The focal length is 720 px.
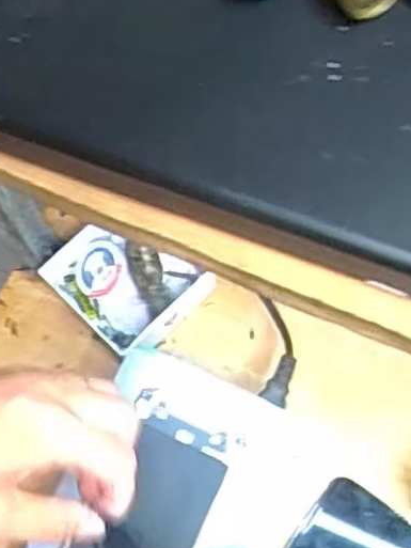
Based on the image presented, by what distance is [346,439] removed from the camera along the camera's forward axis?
57.3 cm

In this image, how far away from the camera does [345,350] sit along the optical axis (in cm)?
58.7

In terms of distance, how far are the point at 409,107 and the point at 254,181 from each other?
0.152 ft

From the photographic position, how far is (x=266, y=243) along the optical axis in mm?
202

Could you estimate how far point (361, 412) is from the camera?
57.8 cm

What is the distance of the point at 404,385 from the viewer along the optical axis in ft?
1.91

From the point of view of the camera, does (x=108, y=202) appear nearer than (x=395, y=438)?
Yes

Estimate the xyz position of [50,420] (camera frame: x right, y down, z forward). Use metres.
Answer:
(-0.076, 0.072, 0.357)

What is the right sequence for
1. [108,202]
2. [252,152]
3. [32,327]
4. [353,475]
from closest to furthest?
1. [252,152]
2. [108,202]
3. [353,475]
4. [32,327]

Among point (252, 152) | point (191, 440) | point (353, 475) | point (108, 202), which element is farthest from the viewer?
point (353, 475)

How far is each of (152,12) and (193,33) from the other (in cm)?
1.4

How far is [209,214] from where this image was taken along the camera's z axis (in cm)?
19.9

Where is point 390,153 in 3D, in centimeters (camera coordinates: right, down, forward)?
(4.8, -3.2, 19.0)

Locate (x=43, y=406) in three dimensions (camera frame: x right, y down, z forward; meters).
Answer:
(-0.081, 0.066, 0.360)

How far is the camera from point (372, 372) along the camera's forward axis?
0.58 meters

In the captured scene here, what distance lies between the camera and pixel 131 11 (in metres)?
0.21

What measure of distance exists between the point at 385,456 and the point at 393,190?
425 mm

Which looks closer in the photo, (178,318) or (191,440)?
(191,440)

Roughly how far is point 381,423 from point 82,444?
0.980ft

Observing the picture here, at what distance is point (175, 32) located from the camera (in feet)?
0.68

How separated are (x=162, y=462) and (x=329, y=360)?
0.20m
